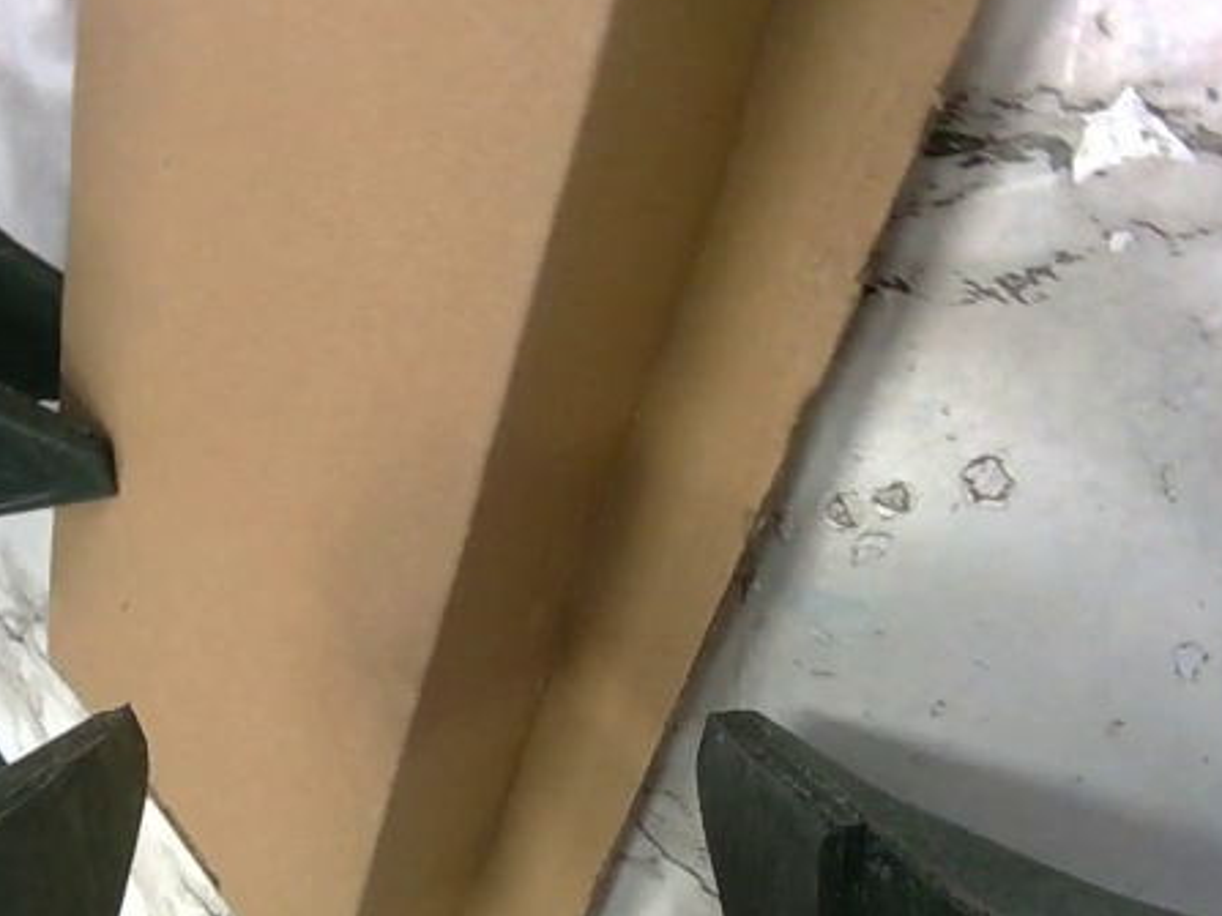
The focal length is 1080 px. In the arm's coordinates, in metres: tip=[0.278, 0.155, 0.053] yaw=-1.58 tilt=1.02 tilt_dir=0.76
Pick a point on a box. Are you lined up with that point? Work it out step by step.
Box: at (474, 236)
Going straight down, the gripper lands at: (582, 678)
Error right in the picture: about 0.004 m
Error up in the picture: about 0.065 m
Picture right, in the arm's axes = (cos(yaw), sin(yaw)) = (cos(-1.58), sin(-1.58)) = (-0.009, -1.000)
Picture up, in the arm's axes = (-sin(yaw), cos(yaw)) = (1.000, -0.009)
Move = error right * picture right + error up * picture up = 0.004 * (-0.009, -1.000) + 0.065 * (1.000, -0.009) = (0.065, -0.005) m
Target = tip + move = (0.278, 0.155) + (0.065, -0.005) = (0.343, 0.150) m
Distance to move = sqrt(0.065^2 + (-0.005)^2) = 0.065 m
Lined up (within 0.02 m)? 0.065 >= 0.02, so no
